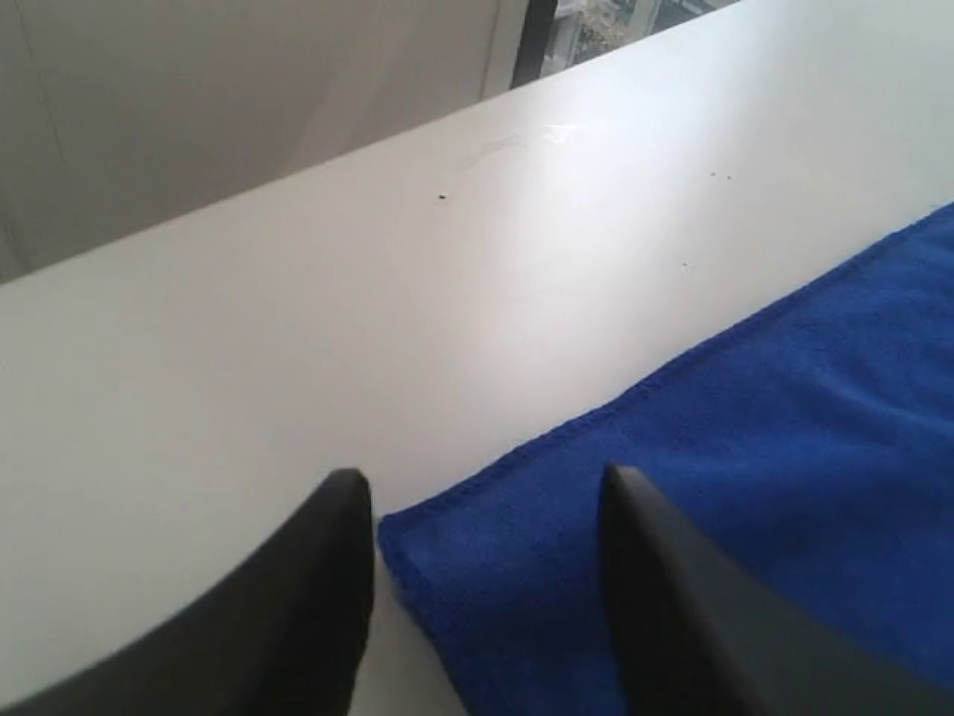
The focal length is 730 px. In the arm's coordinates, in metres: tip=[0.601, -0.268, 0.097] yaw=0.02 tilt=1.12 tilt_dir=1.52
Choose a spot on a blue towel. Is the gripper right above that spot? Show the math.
Blue towel: pixel (796, 433)
Where the gripper would land: (434, 681)
Offset right in the image ≈ 0.108 m
Offset up in the image ≈ 0.073 m
Image right, in the arm's axes = (cos(yaw), sin(yaw)) = (cos(0.02), sin(0.02)) = (1.000, 0.020)
Image up, in the arm's axes = (-sin(yaw), cos(yaw)) = (-0.020, 1.000)
Move = offset right × image right + offset up × image up = 0.108 × (1.000, 0.020) + 0.073 × (-0.020, 1.000) = (0.107, 0.075) m
New position = tip + move = (0.601, -0.268) + (0.107, 0.075) = (0.708, -0.193) m
Length of the move = √(0.107² + 0.075²) = 0.131 m
Lined up (within 0.02 m)? 0.131 ≥ 0.02, so no
